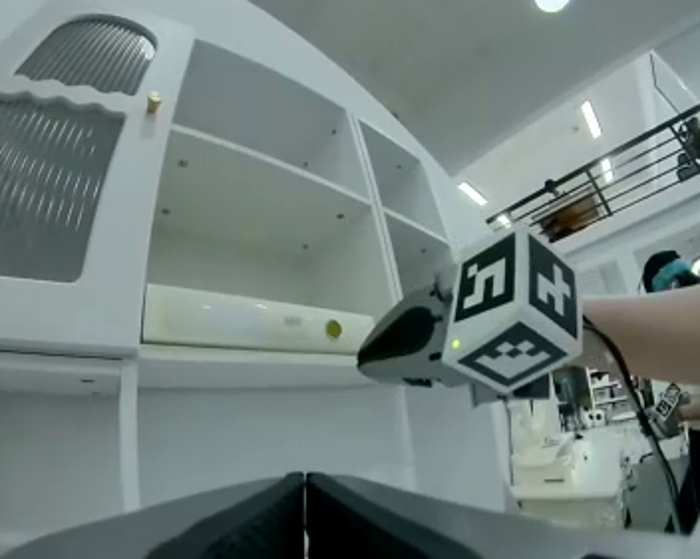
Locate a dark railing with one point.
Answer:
(657, 144)

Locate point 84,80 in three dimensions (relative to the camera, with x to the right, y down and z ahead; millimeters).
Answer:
(-333, -284, 275)

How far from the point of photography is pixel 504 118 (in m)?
4.51

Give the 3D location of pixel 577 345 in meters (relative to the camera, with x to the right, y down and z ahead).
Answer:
(0.144, 0.036, 0.168)

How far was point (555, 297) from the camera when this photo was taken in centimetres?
17.3

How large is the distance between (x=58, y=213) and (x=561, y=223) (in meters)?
5.40

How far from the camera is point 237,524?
0.195ft

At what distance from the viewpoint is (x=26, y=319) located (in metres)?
0.16

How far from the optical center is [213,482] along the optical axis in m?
0.40

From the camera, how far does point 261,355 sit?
0.31m

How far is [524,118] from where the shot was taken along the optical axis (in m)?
4.51

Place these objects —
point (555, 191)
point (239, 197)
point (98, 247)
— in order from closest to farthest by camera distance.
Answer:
point (98, 247) → point (239, 197) → point (555, 191)

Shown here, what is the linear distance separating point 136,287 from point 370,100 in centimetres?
174.4

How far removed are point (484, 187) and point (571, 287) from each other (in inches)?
247.51

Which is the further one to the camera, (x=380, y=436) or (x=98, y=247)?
(x=380, y=436)

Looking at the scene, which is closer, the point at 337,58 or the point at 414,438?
the point at 414,438

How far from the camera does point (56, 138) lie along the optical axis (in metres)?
0.23
